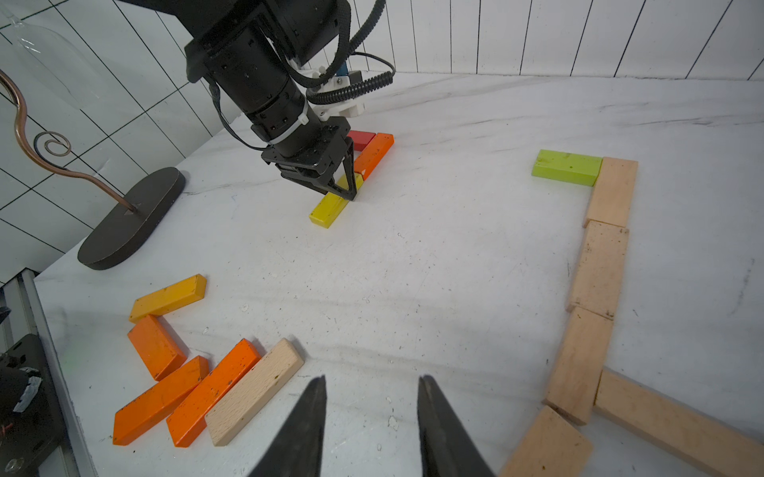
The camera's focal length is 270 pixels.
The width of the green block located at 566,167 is 3.2cm.
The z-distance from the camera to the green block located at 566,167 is 29.5cm.
